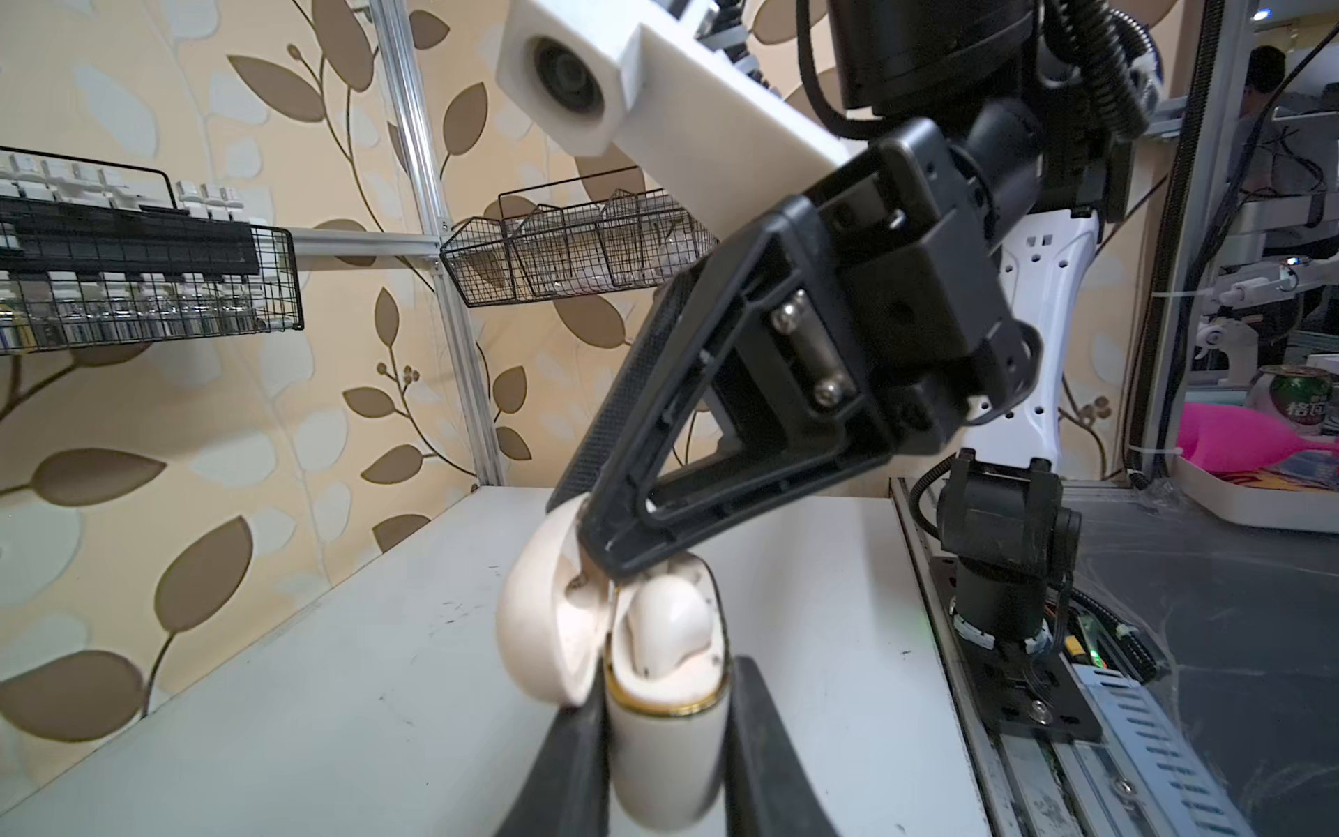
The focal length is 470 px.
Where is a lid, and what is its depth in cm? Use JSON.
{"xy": [555, 605], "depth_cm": 7.7}
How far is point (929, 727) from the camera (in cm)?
33.8
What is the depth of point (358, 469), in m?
0.683
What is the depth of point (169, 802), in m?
0.359
